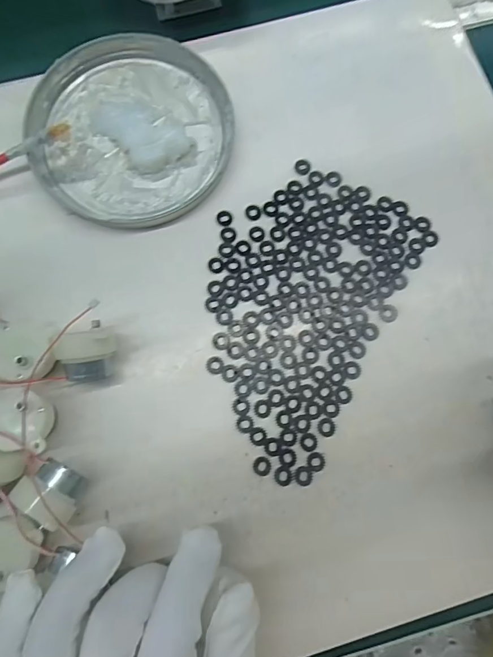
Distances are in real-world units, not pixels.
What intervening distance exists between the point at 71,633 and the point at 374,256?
245 mm

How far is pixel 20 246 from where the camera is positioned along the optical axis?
0.805 feet

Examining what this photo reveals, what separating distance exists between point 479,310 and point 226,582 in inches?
8.14

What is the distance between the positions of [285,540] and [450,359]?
14.2 cm

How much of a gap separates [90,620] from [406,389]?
0.196 meters

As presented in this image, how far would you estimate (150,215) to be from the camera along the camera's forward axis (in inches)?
10.00

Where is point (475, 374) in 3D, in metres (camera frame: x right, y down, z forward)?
(0.136, 0.027, 0.236)

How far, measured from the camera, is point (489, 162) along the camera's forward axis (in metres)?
0.262

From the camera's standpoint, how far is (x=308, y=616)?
0.209 m

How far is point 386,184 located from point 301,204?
0.057 m

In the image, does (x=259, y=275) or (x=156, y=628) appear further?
(x=259, y=275)

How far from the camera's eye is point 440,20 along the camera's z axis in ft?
0.906

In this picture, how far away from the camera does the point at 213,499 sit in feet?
0.725

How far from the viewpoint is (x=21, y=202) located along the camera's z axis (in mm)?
250

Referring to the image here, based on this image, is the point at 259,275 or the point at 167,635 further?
the point at 259,275

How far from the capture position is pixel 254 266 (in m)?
0.247

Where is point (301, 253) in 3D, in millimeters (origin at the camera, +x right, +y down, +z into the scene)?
(35, -47, 249)

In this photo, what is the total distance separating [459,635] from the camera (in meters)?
0.231

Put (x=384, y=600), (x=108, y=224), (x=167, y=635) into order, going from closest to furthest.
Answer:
(x=167, y=635) < (x=384, y=600) < (x=108, y=224)

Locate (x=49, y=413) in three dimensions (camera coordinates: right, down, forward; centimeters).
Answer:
(-10.6, 4.5, 21.3)

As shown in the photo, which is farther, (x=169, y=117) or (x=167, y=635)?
(x=169, y=117)

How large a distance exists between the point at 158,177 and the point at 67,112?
0.258ft

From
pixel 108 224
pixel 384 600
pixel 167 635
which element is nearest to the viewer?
pixel 167 635
